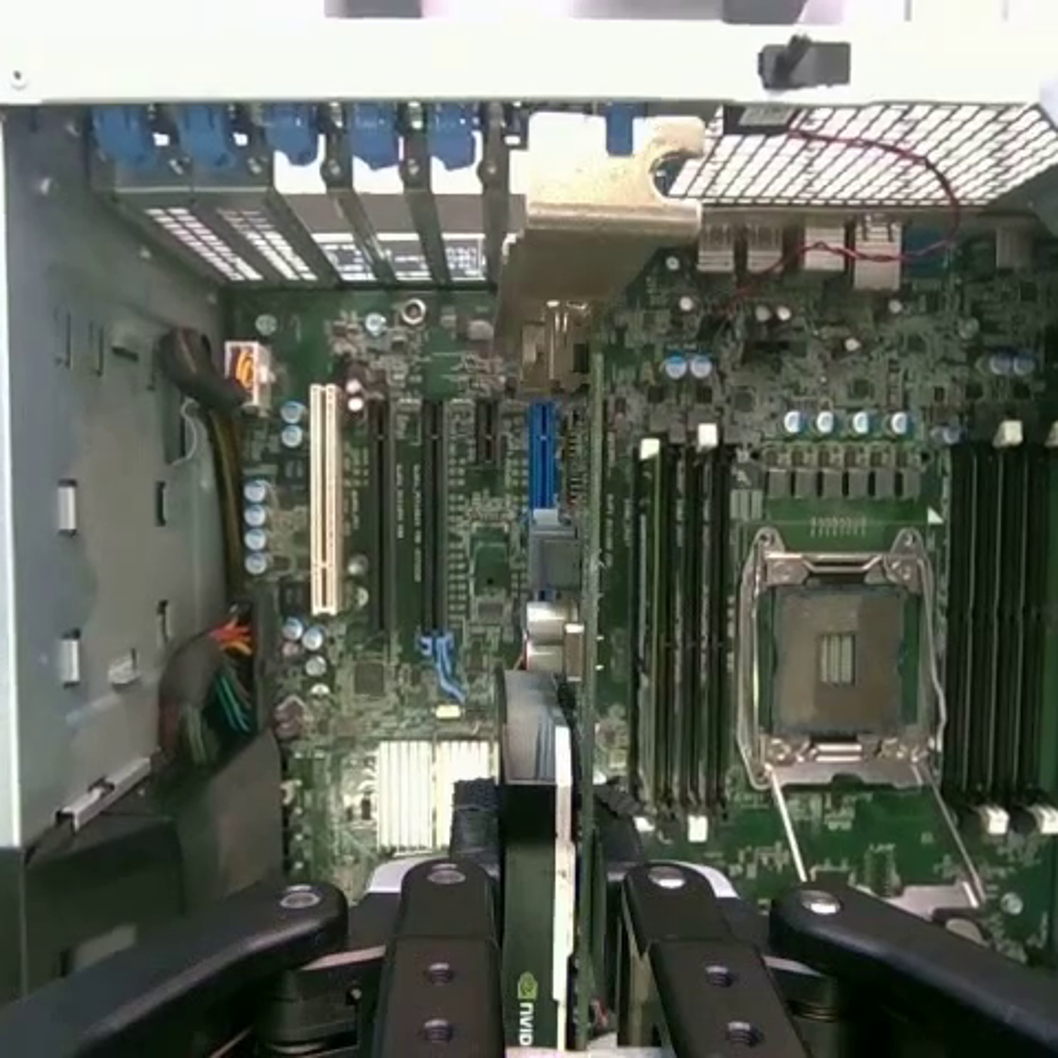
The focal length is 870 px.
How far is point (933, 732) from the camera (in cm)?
33.8
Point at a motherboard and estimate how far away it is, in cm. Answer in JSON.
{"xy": [774, 534], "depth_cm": 33.6}
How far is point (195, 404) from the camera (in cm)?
29.4
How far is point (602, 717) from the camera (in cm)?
34.0
